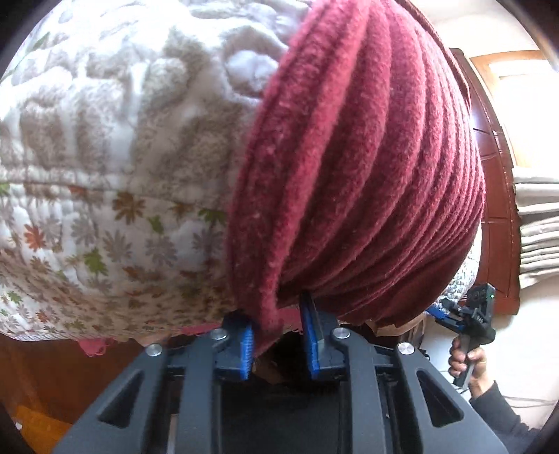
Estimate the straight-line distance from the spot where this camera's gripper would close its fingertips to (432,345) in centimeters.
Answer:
136.1

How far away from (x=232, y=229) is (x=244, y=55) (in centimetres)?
6.6

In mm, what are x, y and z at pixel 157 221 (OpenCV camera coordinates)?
(-49, -6, 77)

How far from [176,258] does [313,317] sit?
0.223 feet

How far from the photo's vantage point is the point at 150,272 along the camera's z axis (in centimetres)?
9.1

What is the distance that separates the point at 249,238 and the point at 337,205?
1.31 inches

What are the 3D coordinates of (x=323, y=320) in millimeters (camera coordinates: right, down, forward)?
(19, 35, 86)

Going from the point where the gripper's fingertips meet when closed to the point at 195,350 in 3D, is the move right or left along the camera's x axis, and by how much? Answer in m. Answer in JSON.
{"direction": "left", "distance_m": 0.030}

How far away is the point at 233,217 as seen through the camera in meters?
0.08

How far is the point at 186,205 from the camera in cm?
7.9

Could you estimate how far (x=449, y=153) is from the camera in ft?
0.25

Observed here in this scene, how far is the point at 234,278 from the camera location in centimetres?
8.7

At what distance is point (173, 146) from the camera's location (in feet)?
0.21

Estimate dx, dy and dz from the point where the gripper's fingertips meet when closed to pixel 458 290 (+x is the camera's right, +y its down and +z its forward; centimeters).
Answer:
(34.6, 6.8, 16.8)

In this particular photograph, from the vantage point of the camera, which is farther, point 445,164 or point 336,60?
point 445,164

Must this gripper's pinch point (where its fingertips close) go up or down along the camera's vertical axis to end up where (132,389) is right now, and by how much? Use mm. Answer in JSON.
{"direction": "down", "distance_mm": 18}

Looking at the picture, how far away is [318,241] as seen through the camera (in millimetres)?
81

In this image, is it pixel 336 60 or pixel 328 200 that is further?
pixel 328 200

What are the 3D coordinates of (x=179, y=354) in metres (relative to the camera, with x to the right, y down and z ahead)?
(-0.038, 0.045, 0.067)

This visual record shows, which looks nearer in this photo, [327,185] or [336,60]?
[336,60]

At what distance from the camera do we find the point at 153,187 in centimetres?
6.9

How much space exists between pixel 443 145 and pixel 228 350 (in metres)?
0.13

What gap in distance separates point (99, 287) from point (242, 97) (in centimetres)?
11.3

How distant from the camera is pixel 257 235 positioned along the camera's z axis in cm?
7.4

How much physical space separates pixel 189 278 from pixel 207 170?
0.06 meters
